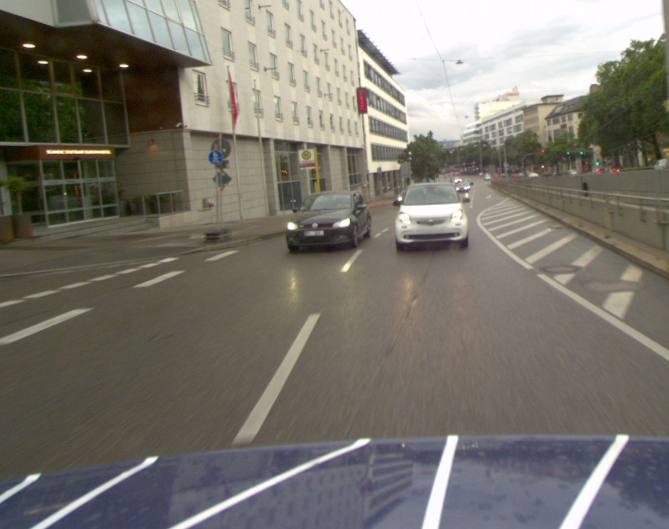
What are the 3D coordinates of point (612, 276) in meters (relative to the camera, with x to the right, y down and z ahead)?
(4.45, 0.26, 7.38)

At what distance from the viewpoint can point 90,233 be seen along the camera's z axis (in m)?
19.7

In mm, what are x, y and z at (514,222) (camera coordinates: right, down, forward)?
(6647, -1465, 17430)

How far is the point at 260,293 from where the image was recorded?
8.71m

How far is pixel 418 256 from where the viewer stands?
36.6ft

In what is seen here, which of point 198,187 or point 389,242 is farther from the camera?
point 198,187

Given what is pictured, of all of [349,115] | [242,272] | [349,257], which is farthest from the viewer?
[349,115]

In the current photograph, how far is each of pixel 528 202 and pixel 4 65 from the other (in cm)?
2399

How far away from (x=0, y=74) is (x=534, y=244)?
23103mm

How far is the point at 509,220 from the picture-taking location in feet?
59.6

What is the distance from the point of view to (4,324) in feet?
27.0

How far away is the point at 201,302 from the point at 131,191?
1830 cm

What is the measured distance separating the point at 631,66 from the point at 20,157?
221 ft

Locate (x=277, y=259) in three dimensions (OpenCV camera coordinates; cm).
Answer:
(-118, -18, 1257)

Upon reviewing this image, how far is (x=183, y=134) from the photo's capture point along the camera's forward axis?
23.8m

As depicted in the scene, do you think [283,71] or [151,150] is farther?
[283,71]

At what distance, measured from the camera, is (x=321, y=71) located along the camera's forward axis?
140ft

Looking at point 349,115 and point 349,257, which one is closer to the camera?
point 349,257

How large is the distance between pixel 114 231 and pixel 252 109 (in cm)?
1297

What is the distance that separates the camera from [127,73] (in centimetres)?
2398

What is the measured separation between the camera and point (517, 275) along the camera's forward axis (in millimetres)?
8264

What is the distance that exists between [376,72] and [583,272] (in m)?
64.3

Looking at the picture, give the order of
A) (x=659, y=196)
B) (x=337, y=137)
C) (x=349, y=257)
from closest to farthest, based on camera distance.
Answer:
(x=349, y=257), (x=659, y=196), (x=337, y=137)
